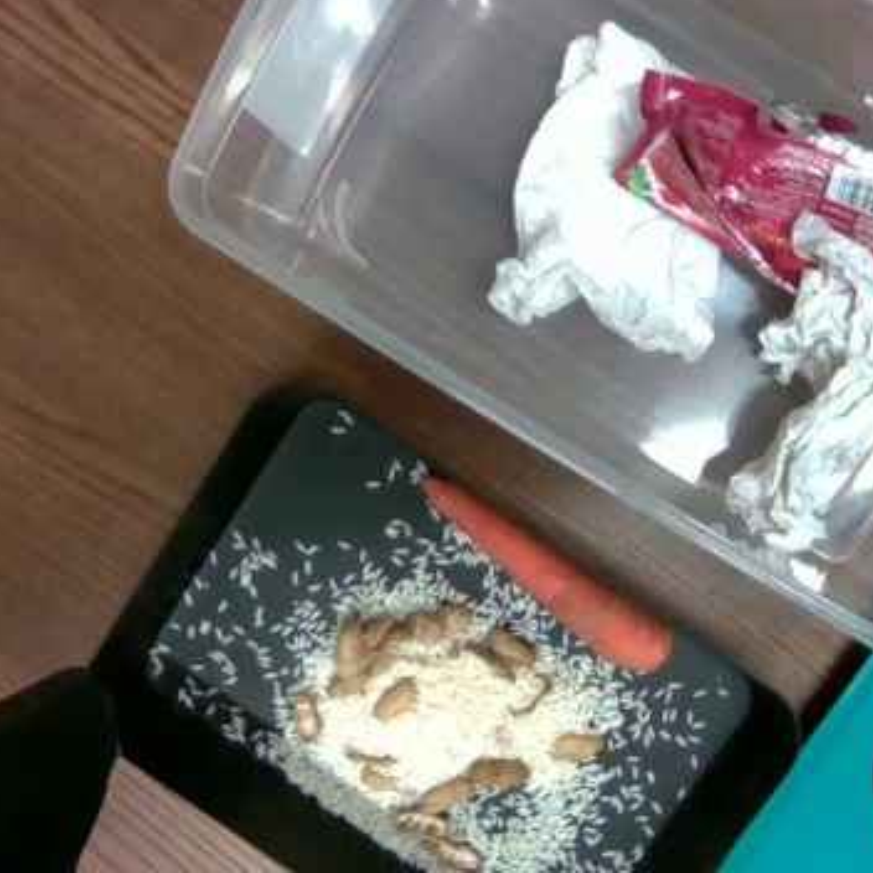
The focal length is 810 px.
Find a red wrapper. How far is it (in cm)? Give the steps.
Pixel: (740, 169)
Edges: (754, 268), (803, 124)
Apparent size = √((803 − 754)² + (268 − 124)²) = 152 px
Physical size ≈ 6.1 cm
Depth = focal length × physical size ÷ apparent size = 810 × 6.1 ÷ 152 = 32.5 cm
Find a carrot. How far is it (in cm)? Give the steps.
Pixel: (613, 626)
Edges: (434, 507), (663, 660)
Apparent size = √((663 − 434)² + (660 − 507)²) = 275 px
Physical size ≈ 11.9 cm
Depth = focal length × physical size ÷ apparent size = 810 × 11.9 ÷ 275 = 35.1 cm
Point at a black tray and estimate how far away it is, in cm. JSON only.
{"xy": [311, 467], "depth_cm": 37.3}
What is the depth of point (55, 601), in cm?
38.7
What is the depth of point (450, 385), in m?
0.28
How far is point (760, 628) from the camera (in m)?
0.37
